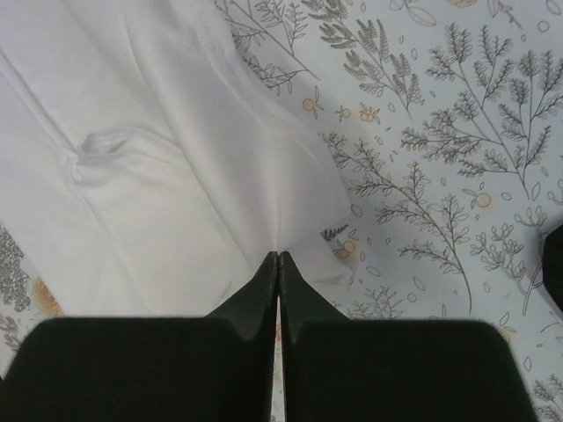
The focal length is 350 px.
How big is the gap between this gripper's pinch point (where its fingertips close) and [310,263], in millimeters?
107

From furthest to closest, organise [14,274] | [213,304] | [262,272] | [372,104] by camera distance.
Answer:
1. [14,274]
2. [213,304]
3. [372,104]
4. [262,272]

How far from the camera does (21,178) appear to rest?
31.4 cm

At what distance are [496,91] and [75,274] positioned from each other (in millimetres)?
362

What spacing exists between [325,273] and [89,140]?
0.745 feet

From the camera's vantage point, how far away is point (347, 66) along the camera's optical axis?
23.8 cm

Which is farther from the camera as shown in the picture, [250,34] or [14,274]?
[14,274]

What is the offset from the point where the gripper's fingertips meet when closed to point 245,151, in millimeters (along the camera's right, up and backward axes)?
(-24, 64, -95)

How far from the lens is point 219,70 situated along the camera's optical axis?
245mm

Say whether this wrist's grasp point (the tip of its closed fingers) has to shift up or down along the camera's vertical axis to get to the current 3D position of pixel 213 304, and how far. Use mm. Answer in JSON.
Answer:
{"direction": "down", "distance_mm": 54}

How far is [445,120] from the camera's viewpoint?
227 millimetres

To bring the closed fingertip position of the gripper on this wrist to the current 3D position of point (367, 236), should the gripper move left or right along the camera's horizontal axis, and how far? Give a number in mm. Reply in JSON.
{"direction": "right", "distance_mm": 62}

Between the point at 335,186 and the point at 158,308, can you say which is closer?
the point at 335,186

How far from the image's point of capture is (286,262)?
13.0 cm

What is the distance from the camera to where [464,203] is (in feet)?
0.751

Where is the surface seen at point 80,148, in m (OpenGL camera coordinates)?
(-0.173, 0.058, -0.295)

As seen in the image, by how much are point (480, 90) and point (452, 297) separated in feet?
0.455

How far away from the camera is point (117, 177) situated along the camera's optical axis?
0.948 ft

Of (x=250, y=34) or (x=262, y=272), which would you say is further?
(x=250, y=34)

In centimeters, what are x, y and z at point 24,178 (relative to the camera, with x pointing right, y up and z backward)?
(-23.6, 3.4, -31.3)

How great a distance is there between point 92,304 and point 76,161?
0.128 meters

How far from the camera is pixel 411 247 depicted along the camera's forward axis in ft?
0.786

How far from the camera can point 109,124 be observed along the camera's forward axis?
28.6 centimetres

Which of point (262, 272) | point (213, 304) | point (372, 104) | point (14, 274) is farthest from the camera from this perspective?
point (14, 274)

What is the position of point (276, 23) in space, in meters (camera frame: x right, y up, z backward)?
(-0.004, 0.138, -0.247)

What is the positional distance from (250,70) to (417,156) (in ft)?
0.437

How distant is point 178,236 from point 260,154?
99mm
